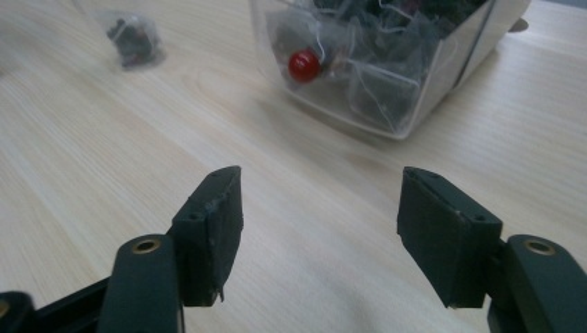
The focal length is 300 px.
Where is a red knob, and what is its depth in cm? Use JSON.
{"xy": [305, 65], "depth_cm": 15.8}
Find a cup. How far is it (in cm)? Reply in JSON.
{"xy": [130, 38], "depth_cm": 24.7}
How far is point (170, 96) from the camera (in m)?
0.245
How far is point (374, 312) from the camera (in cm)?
13.6
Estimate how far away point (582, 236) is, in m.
0.158
